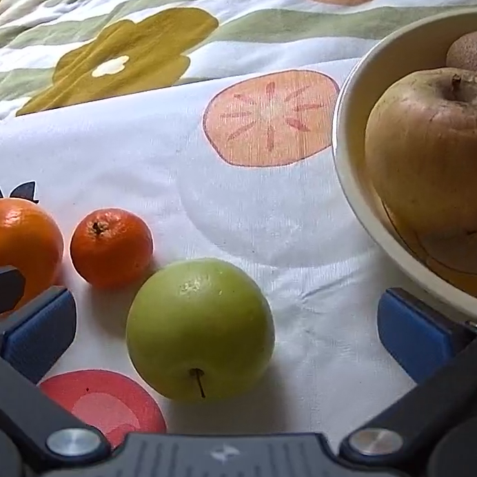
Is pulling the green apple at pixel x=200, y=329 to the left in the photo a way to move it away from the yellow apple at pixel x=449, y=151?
yes
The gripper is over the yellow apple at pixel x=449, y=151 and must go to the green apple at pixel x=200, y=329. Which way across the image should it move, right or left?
left
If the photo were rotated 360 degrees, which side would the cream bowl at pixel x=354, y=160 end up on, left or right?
right
